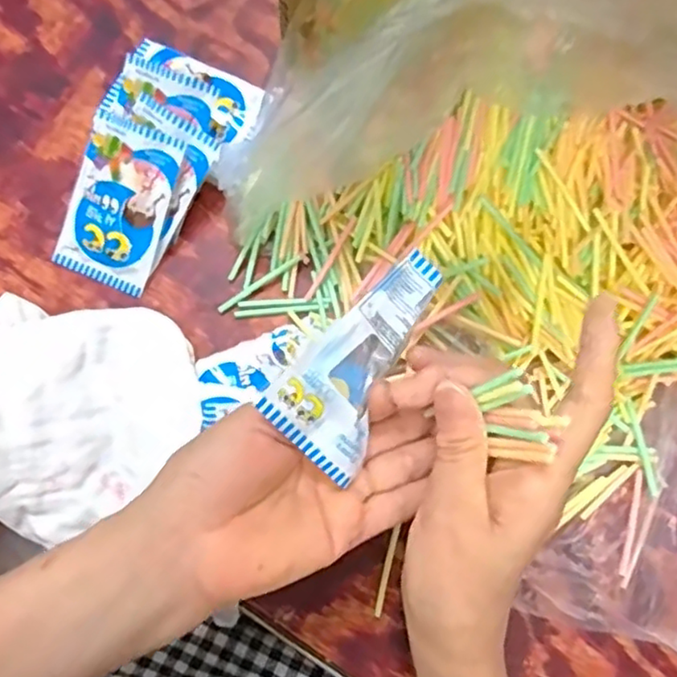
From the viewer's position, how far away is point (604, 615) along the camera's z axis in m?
0.36

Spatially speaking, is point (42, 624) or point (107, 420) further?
point (107, 420)

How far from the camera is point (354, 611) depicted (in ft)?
1.24

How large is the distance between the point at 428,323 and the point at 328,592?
17.0 cm

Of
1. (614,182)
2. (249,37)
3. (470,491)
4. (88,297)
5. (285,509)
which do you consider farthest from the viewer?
(249,37)

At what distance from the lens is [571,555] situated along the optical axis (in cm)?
38.1

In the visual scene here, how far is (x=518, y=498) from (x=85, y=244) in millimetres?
317

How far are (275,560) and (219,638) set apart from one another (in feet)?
0.53

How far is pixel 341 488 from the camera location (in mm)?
297

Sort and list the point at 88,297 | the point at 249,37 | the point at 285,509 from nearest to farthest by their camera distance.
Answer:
the point at 285,509 → the point at 88,297 → the point at 249,37

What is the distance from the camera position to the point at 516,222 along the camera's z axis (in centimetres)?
40.0

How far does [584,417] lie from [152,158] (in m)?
0.30

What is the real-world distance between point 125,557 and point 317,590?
0.488ft

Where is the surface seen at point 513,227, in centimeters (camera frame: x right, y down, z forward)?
(10.8, -6.9, 40.1)

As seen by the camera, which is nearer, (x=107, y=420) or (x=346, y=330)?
(x=346, y=330)

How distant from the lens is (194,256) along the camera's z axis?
434 millimetres

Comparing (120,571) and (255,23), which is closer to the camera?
(120,571)

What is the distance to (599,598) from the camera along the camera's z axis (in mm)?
370

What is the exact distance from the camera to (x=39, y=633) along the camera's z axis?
10.48 inches

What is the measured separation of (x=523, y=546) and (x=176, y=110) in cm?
32.3

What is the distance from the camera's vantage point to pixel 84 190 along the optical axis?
42.1 centimetres

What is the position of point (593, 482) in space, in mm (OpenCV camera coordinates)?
(153, 87, 389)

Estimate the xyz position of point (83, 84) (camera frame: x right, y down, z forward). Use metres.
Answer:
(-0.183, -0.182, 0.464)
